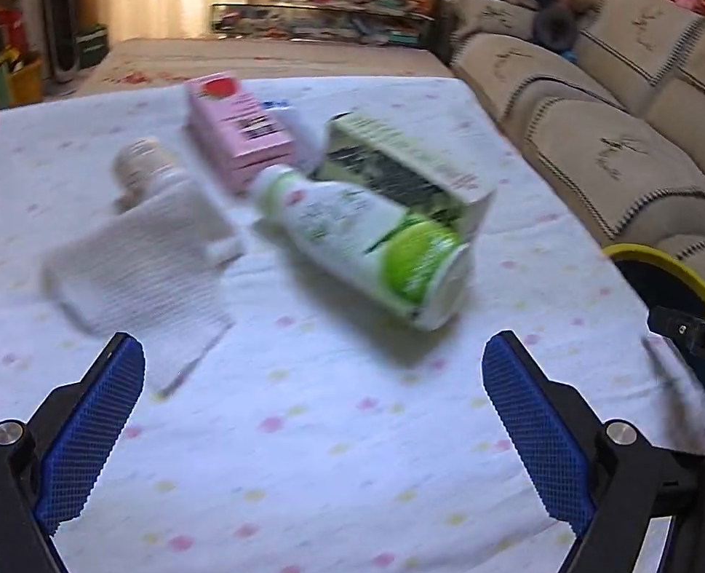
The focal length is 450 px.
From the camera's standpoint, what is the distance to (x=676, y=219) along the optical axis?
36.92 inches

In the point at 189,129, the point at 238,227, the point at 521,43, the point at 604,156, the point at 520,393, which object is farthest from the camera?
the point at 521,43

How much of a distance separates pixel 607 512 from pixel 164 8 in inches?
117.73

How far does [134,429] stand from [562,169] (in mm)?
1387

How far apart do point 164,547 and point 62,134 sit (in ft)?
1.188

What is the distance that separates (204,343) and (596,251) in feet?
1.055

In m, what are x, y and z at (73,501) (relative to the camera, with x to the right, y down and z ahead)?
(-0.051, 0.044, 0.066)

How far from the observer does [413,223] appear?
237 millimetres

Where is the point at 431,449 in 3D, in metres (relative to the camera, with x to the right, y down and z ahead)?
(0.041, 0.085, 0.220)

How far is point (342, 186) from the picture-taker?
0.870ft

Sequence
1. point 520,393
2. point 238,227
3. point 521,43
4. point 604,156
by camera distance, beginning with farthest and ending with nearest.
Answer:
1. point 521,43
2. point 604,156
3. point 238,227
4. point 520,393

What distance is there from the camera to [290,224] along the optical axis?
275 millimetres

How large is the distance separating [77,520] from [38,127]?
1.169ft

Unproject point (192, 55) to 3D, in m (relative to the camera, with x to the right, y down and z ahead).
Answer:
(-0.777, -1.118, 1.885)

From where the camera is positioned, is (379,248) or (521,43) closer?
(379,248)

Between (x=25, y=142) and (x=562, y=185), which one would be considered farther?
(x=562, y=185)

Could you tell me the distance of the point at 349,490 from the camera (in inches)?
7.84

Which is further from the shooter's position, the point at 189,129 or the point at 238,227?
the point at 189,129

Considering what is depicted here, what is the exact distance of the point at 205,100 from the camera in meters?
0.336

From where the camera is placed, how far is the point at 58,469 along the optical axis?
0.064m

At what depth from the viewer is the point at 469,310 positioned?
0.288 metres

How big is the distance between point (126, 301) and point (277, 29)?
2444 millimetres

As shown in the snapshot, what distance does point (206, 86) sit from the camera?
34.7 cm
